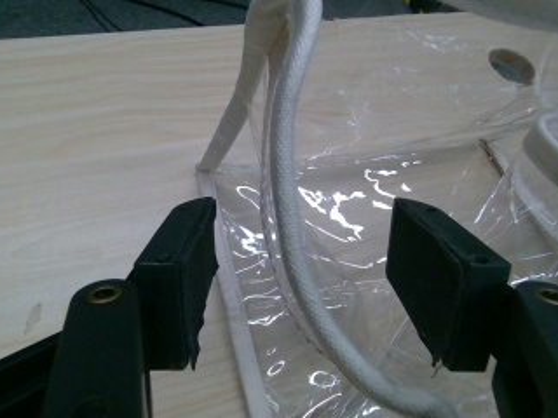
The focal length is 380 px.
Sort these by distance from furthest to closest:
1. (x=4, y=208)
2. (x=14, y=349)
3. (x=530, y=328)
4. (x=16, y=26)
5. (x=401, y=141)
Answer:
1. (x=16, y=26)
2. (x=401, y=141)
3. (x=4, y=208)
4. (x=14, y=349)
5. (x=530, y=328)

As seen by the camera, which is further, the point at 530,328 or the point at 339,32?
the point at 339,32

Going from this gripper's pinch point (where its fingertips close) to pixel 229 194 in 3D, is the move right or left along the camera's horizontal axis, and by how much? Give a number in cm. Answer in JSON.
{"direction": "left", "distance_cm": 4.1}

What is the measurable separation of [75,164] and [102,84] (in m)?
0.073

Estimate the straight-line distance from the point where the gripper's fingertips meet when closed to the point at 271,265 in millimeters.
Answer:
129

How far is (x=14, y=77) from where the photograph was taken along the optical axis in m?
0.269

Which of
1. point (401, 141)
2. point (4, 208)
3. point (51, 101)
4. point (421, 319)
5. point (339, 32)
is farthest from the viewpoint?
point (339, 32)

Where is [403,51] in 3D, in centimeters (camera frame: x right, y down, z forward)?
(12.0, -15.3, 36.8)

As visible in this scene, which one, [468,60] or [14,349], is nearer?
[14,349]

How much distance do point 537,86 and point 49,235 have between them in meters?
0.448

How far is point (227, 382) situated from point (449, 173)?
0.226 meters

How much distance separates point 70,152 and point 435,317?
0.815ft

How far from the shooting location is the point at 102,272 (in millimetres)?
217

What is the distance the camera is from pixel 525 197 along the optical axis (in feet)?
0.998

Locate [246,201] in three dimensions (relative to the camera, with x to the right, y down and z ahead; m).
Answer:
(-0.022, -0.005, 0.257)

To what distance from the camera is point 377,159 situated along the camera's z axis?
295 millimetres

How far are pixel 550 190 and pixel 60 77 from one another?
0.397m

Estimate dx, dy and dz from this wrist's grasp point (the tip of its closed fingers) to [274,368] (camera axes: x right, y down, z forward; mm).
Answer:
(-10, 82, 97)

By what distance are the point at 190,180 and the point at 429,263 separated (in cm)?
19.7

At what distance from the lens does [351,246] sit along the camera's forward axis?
25.6 centimetres

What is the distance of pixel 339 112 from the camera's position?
31.2 cm

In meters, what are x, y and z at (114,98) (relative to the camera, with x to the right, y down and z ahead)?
(-0.122, -0.082, 0.277)

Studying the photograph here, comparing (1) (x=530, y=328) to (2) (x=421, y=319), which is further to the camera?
(2) (x=421, y=319)

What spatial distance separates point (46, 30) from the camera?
1.139 metres

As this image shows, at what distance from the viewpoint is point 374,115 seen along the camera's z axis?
1.044ft

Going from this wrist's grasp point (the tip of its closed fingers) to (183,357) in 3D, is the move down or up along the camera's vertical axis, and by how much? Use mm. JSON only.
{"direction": "down", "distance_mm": 23}

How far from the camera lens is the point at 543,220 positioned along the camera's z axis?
297 millimetres
